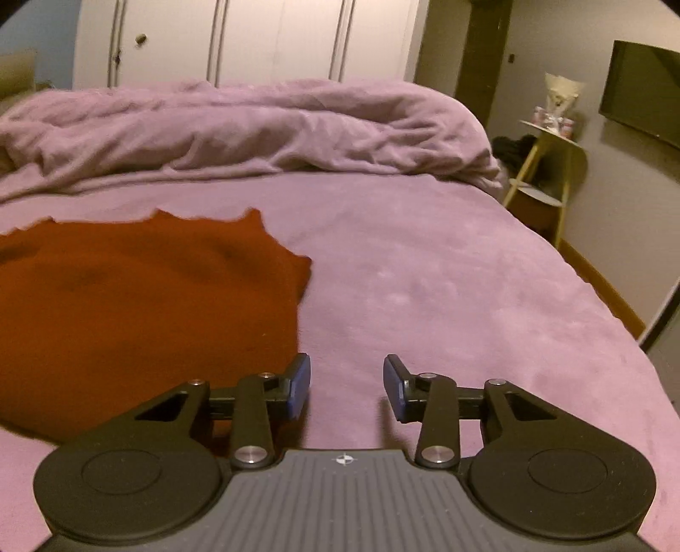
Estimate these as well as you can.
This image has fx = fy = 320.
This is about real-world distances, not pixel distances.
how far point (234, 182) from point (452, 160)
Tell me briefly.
Estimated: 39.7 centimeters.
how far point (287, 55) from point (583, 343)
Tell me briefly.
Estimated: 212.5 centimeters.
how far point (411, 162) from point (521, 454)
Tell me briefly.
Estimated: 56.6 centimeters.
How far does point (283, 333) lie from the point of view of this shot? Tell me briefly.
Around 18.6 centimeters.
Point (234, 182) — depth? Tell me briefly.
Close to 44.0 centimeters.
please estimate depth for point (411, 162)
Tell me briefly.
Depth: 54.4 centimeters.
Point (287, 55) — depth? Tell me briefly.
159.2 centimeters or so.
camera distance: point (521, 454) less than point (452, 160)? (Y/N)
Y
